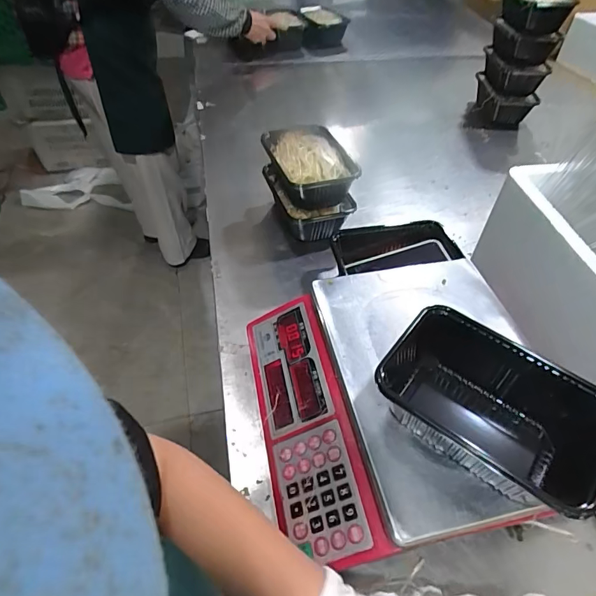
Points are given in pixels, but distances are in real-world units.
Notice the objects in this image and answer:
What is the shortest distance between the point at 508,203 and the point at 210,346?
3.691 ft

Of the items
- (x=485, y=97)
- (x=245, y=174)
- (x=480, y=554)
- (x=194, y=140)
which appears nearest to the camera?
(x=480, y=554)

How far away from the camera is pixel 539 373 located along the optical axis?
39.1 centimetres

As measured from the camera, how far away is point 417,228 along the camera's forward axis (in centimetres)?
67.4

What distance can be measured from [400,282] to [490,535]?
28.9 cm

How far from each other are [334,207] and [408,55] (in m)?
0.911

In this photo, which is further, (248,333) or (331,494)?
(248,333)

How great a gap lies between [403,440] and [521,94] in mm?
916

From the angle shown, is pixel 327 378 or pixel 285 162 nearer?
pixel 327 378

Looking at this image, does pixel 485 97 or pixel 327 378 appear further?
pixel 485 97

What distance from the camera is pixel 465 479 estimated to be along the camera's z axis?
0.378 meters

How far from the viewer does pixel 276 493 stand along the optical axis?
43.6 cm

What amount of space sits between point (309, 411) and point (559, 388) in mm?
240

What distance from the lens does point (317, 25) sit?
1199 mm

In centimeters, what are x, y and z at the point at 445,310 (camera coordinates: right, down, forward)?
(14.2, 1.2, 41.4)

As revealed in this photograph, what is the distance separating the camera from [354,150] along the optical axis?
2.981 ft

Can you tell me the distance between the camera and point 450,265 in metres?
0.545

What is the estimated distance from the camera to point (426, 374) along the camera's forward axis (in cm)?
44.6

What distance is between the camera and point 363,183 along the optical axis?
2.761 feet

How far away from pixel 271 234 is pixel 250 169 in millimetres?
208

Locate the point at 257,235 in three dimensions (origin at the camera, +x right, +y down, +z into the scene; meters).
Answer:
(-0.070, -0.107, 0.731)

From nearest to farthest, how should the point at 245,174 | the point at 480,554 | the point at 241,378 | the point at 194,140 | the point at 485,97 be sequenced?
1. the point at 480,554
2. the point at 241,378
3. the point at 245,174
4. the point at 485,97
5. the point at 194,140

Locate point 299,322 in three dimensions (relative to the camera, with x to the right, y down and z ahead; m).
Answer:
(0.002, 0.030, 0.532)
